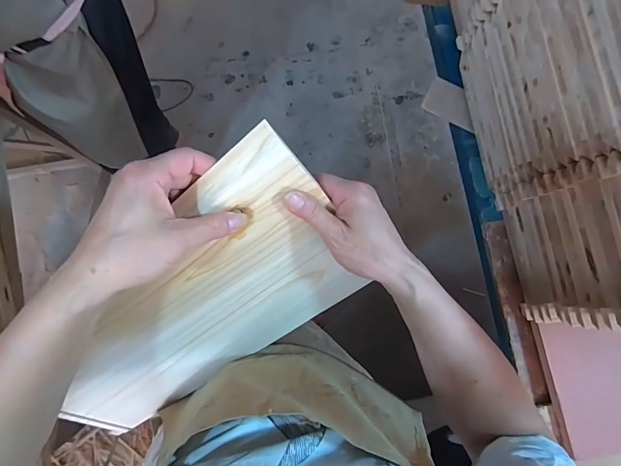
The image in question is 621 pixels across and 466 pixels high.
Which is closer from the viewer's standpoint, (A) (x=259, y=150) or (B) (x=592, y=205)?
(A) (x=259, y=150)

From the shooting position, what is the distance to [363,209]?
33.1 cm

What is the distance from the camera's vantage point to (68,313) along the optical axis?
0.847ft

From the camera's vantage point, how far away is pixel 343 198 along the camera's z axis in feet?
1.12

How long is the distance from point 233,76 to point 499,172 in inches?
47.45

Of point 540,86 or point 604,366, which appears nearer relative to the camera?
point 540,86

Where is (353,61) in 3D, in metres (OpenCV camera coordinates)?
(0.180, -0.723, 1.519)

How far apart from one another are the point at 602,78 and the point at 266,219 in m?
0.38

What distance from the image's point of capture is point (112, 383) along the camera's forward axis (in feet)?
1.40

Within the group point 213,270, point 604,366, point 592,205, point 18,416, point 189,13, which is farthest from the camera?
point 189,13

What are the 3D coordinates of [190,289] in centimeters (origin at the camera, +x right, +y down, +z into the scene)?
(-12.6, 5.9, 37.7)

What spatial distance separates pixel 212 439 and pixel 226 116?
131.7cm

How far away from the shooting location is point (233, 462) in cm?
27.2

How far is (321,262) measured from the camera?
1.304ft

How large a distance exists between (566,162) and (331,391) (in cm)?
39.0

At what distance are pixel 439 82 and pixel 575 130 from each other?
0.27m

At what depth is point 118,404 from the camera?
18.24 inches

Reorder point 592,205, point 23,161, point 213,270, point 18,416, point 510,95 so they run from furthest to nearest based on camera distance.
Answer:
point 23,161
point 510,95
point 592,205
point 213,270
point 18,416

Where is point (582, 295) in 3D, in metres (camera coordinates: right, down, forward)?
(0.365, 0.084, 0.483)

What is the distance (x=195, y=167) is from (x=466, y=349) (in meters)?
0.31

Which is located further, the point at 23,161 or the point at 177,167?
the point at 23,161

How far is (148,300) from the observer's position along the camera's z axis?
36.5 cm

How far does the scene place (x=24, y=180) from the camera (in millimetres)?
1290
